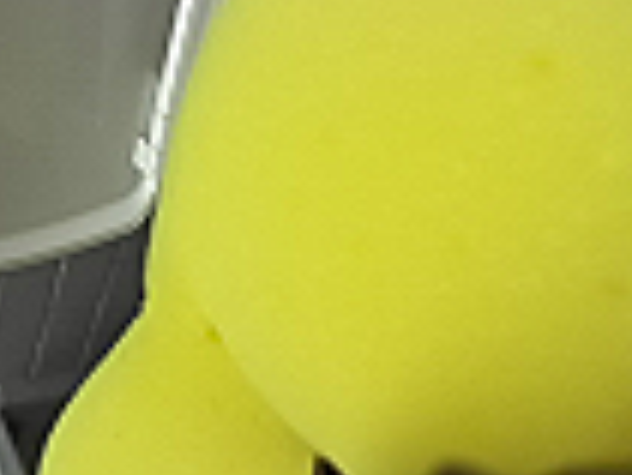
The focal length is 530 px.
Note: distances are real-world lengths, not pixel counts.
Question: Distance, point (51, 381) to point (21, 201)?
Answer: roughly 687 mm

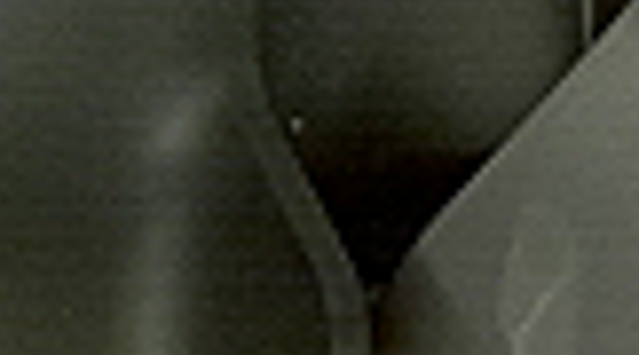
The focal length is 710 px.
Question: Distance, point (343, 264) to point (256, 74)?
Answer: roughly 55 mm

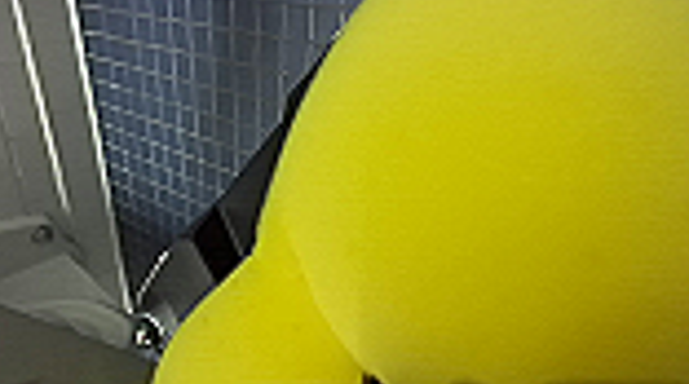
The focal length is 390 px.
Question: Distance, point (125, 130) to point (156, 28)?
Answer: roughly 291 mm

